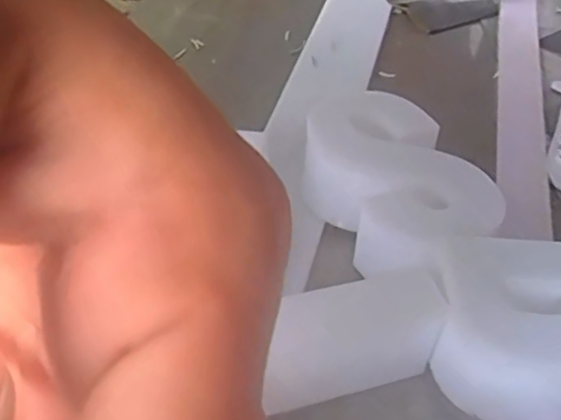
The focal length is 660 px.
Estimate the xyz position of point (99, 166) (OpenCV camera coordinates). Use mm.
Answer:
(-20, -5, 73)

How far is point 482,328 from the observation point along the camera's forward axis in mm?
229

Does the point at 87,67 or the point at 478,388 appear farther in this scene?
the point at 478,388

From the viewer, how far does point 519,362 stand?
22.0 centimetres

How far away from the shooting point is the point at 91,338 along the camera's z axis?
0.071m

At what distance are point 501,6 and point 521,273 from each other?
350 mm

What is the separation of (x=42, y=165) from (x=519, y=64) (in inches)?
17.46

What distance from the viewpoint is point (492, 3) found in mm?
527

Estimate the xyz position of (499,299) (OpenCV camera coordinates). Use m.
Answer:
(0.081, 0.033, 0.240)

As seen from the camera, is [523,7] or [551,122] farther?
[523,7]

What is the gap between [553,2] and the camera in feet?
1.792

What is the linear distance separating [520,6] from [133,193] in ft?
1.794

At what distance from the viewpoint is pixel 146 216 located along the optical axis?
0.071 m

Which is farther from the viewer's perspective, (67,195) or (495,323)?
(495,323)

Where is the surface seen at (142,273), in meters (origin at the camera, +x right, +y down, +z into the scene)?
(-0.014, 0.007, 0.070)

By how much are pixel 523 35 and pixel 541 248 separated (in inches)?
11.70

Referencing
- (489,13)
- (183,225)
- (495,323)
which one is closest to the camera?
(183,225)

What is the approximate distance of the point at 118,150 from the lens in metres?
0.073

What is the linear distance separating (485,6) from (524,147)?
0.634 ft

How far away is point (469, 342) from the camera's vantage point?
23.1 cm

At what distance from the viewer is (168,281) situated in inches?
2.73

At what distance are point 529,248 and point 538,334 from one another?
43 mm

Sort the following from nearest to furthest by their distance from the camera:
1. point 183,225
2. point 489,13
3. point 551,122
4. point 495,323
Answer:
point 183,225, point 495,323, point 551,122, point 489,13
